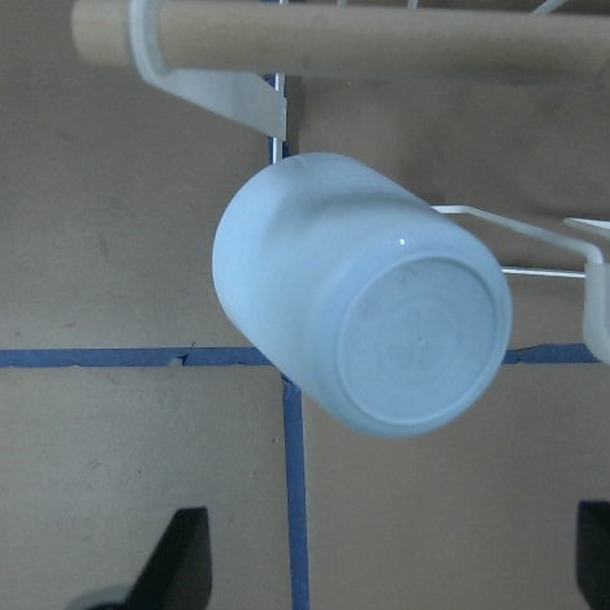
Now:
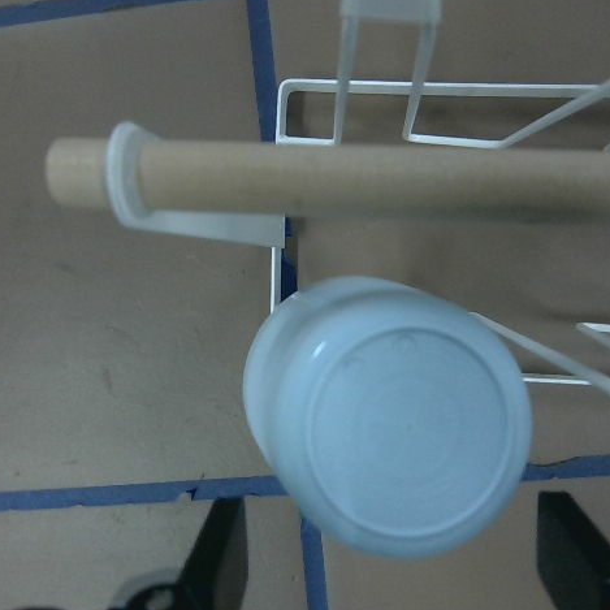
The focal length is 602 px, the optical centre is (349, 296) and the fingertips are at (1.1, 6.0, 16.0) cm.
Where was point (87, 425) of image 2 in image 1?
[84, 291]
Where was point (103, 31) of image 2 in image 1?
out of view
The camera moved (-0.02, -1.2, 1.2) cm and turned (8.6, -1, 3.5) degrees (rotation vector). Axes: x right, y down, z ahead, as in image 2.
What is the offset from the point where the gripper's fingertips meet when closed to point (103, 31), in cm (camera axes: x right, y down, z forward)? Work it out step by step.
Match in image 1: out of view, so can't triangulate
Depth ≈ 28.7 cm
Right of the camera = (x - centre x) * depth / focal length = (103 - 349) * 28.7 / 602 = -11.7 cm
Down from the camera = (y - centre y) * depth / focal length = (31 - 296) * 28.7 / 602 = -12.6 cm
Offset = (right, down, depth) - fingertips = (-11.7, -12.6, 28.7) - (1.1, 6.0, 16.0) = (-12.8, -18.6, 12.7) cm
Between the fingers? no
